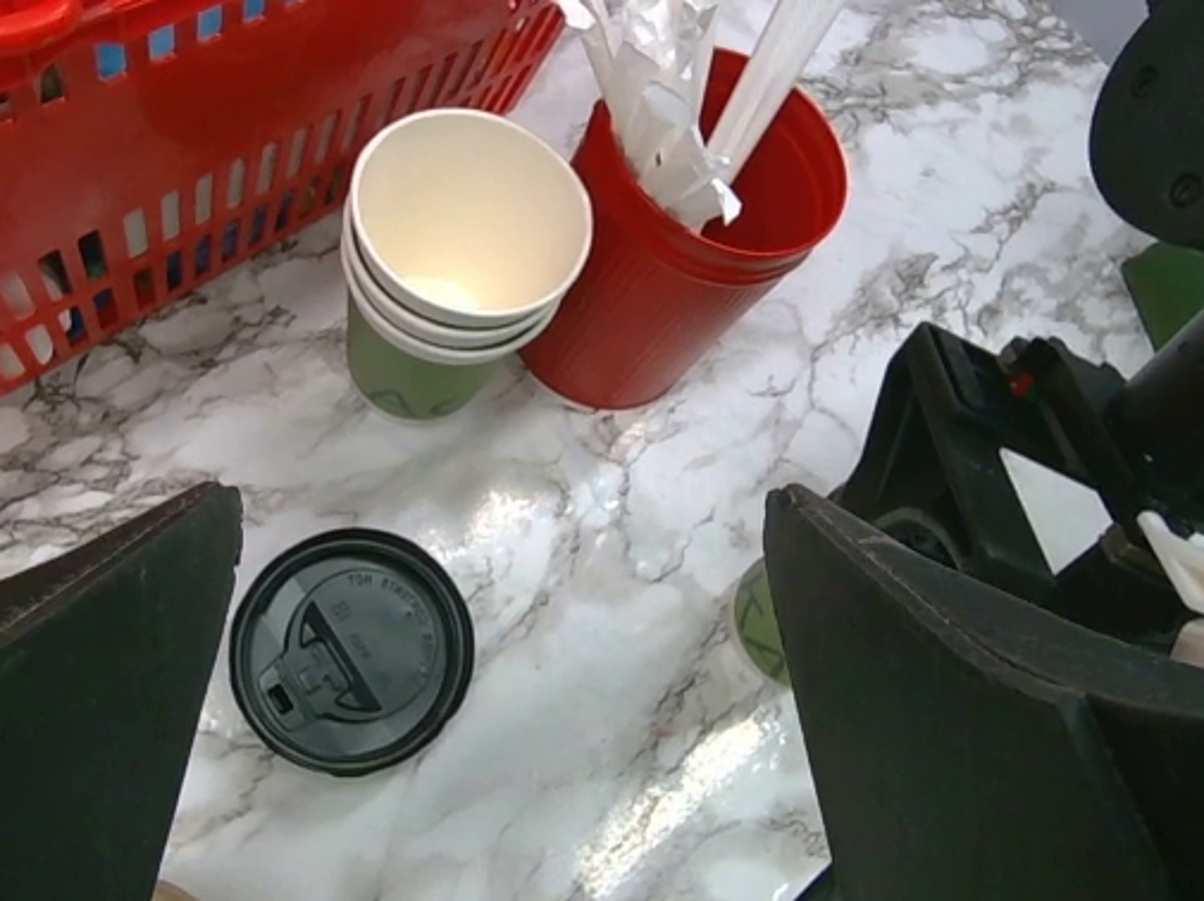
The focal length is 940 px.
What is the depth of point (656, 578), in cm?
45.3
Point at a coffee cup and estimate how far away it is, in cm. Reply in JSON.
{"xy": [754, 620], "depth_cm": 43.8}
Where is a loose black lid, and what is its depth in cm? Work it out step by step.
Pixel: (351, 649)
Edges: (245, 717), (454, 587)
Apparent size = sqrt((454 - 245)^2 + (717 - 587)^2) = 246 px
True size ≈ 9.2 cm
Distance = focal length * true size / apparent size = 940 * 9.2 / 246 = 35.2 cm
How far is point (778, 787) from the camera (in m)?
0.429
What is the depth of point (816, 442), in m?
0.512
